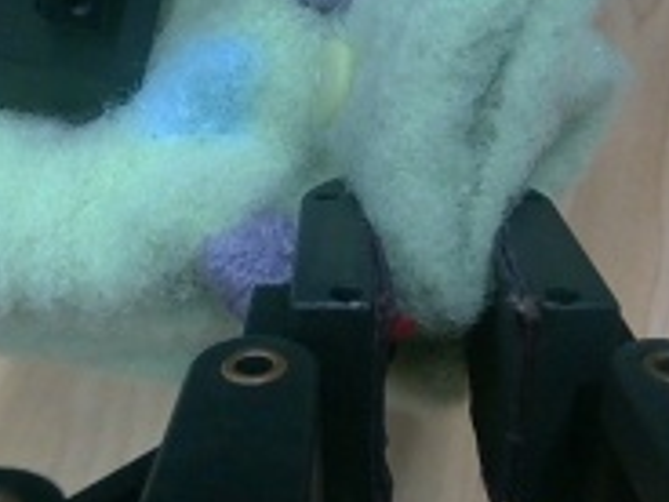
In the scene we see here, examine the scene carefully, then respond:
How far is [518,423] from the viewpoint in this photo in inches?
3.10

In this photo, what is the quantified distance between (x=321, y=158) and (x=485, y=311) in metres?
0.028

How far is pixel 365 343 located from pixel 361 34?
0.132 feet

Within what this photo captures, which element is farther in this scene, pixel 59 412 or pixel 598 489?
pixel 59 412

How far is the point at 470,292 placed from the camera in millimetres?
89

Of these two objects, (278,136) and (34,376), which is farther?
(34,376)

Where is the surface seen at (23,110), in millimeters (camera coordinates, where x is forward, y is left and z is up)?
(95, 37, 17)

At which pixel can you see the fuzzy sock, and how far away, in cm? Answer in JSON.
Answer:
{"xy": [121, 147], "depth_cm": 9.4}

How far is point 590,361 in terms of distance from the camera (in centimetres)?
7.7

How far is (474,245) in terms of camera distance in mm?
90

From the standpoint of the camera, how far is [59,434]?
21.3 cm

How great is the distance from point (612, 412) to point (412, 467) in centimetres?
11.7

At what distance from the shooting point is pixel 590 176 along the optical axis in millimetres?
199

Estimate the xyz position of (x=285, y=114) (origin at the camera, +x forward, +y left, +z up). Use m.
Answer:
(0.096, 0.006, 0.017)

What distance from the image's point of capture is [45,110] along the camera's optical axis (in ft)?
0.312

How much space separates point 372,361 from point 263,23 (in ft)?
0.146

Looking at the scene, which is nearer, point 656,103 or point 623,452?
point 623,452

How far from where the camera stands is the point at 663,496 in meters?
0.060
